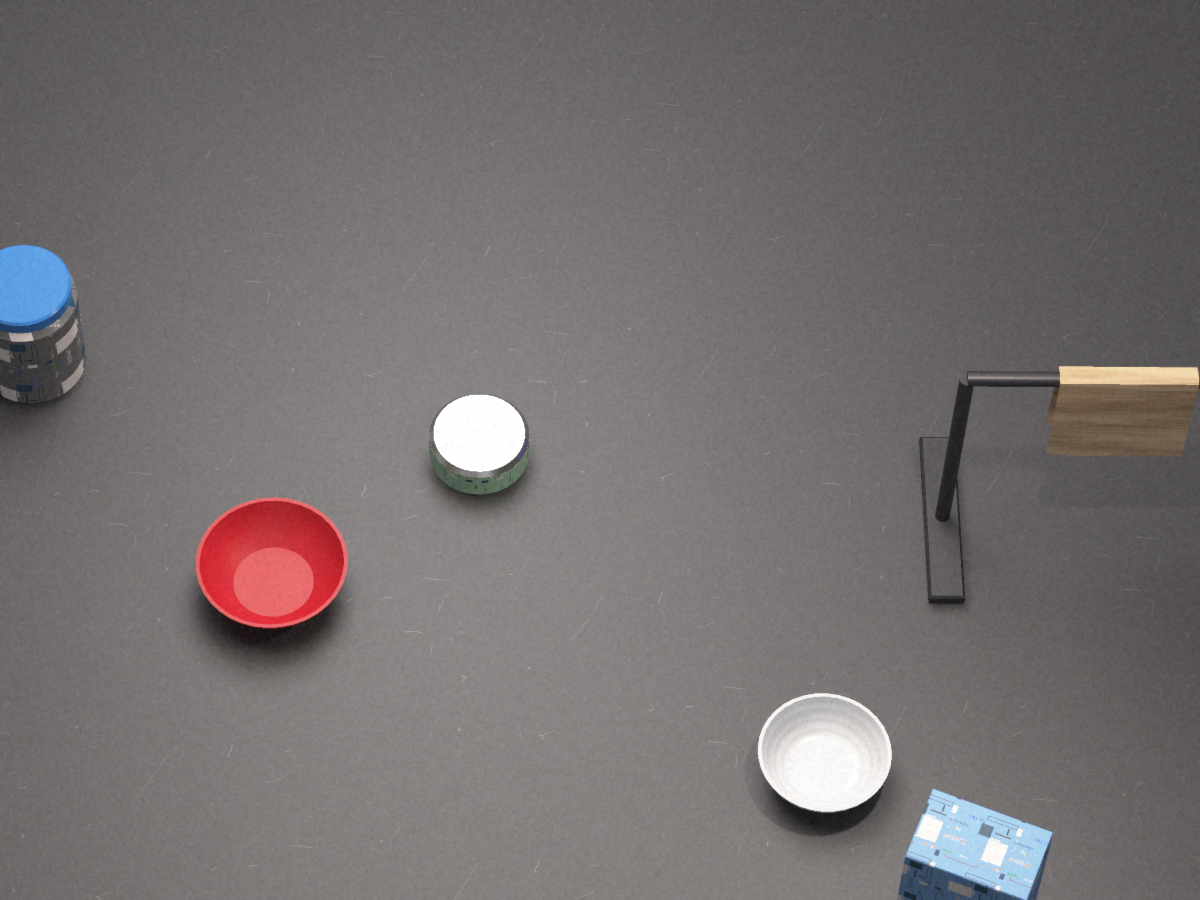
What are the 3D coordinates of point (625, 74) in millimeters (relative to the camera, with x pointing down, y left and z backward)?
(-341, -23, -3723)

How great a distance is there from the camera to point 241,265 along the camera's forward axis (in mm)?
3599

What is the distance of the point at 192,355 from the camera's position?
11.637 ft

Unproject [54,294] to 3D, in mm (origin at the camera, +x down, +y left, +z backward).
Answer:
(-130, 456, -3433)

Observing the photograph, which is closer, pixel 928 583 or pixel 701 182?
pixel 928 583

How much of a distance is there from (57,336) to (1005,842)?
916mm

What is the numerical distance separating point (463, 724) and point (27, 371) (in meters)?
0.48

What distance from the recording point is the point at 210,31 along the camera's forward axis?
3.74 meters

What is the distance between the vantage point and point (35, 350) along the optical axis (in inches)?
135.61

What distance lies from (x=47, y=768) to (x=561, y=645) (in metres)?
0.43

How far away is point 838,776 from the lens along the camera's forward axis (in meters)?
3.34

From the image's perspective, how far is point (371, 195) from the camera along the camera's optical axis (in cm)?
364.3

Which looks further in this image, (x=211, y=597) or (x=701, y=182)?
(x=701, y=182)

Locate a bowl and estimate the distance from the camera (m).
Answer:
[271, 562], 3.432 m

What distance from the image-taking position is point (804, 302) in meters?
3.59

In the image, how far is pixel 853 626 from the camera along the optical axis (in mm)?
3417

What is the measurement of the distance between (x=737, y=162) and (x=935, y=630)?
1.659 ft

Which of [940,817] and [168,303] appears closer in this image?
[940,817]
